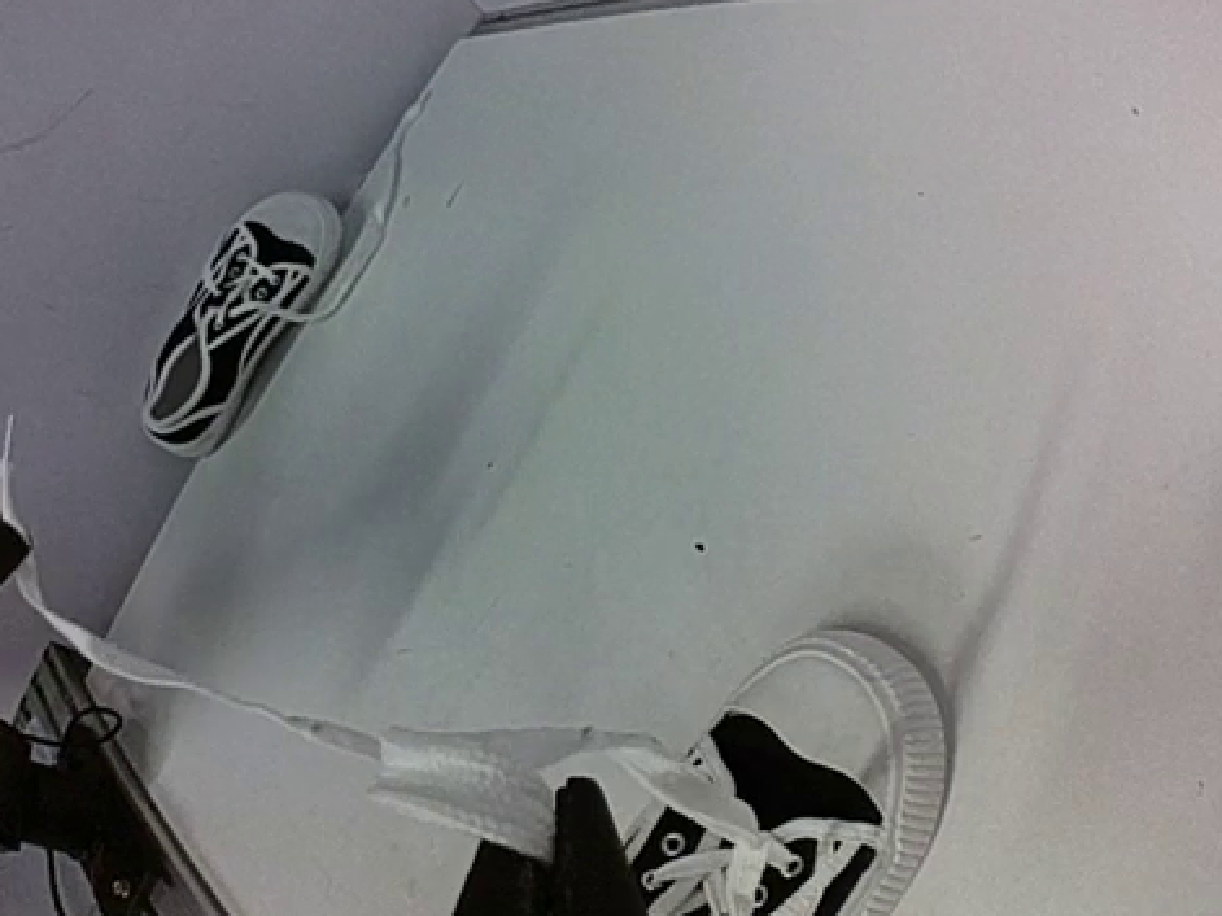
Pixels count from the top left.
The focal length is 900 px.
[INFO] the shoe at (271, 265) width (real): 3 in
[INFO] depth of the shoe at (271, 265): 28 in
